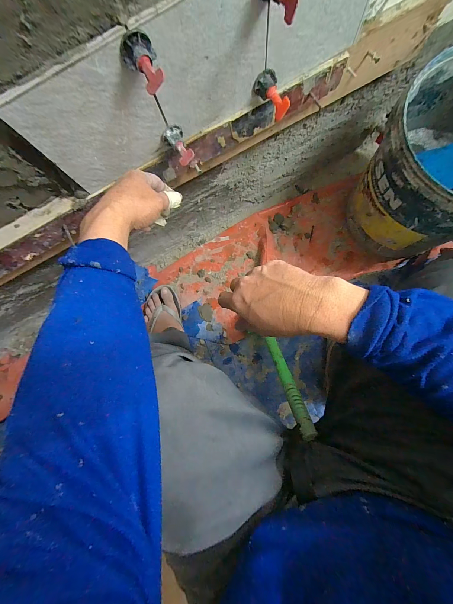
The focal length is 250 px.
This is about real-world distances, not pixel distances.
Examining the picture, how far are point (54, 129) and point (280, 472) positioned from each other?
1.658 ft

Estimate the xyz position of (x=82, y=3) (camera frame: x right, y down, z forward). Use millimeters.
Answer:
(-124, -256, 216)

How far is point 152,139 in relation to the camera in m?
0.350

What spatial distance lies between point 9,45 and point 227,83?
0.758 feet

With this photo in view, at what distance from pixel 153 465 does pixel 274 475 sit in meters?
0.203

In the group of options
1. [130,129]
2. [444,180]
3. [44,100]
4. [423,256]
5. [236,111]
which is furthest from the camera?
[423,256]

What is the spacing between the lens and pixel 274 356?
23.00 inches

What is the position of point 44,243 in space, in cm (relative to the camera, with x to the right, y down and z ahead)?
(-31.0, -10.0, 42.6)

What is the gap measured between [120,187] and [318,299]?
259mm

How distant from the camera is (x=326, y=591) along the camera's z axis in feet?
0.659

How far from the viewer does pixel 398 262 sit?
0.696 meters

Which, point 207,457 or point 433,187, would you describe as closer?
point 207,457

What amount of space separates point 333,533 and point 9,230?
58.3cm

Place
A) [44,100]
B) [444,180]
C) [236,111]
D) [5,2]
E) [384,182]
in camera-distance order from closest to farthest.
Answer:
[5,2] < [44,100] < [236,111] < [384,182] < [444,180]

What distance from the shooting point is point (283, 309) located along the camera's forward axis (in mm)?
248

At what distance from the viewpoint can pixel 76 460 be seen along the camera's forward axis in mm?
167

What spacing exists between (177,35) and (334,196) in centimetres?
60.6

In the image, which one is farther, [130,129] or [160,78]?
[130,129]

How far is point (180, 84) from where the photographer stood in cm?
30.1

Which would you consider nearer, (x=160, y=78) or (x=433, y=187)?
(x=160, y=78)

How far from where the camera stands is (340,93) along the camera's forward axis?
46.2cm

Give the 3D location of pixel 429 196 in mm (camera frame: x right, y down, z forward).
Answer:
(339, -176, 418)

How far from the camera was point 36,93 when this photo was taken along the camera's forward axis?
9.62 inches
